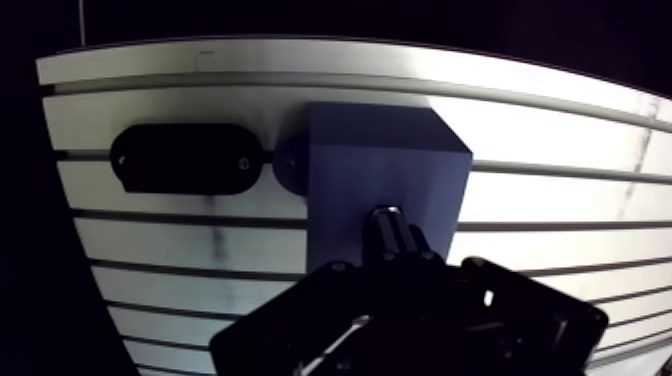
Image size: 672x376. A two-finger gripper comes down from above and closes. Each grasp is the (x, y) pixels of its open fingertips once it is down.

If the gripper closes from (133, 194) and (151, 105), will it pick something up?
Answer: Yes

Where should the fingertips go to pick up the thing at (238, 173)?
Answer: [[171, 109], [184, 198]]

